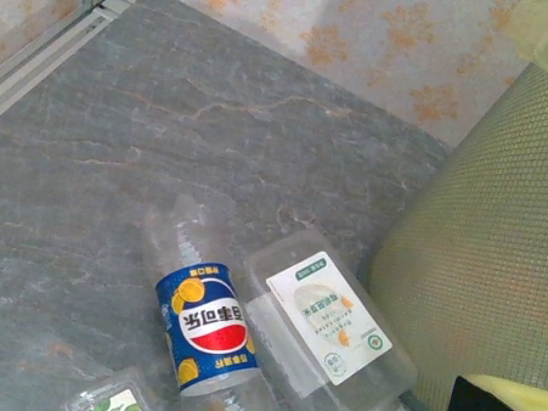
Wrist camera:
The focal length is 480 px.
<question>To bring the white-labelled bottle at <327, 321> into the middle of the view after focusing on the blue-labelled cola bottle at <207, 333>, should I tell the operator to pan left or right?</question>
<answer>right</answer>
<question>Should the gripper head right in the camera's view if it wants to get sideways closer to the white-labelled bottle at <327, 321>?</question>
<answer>yes</answer>
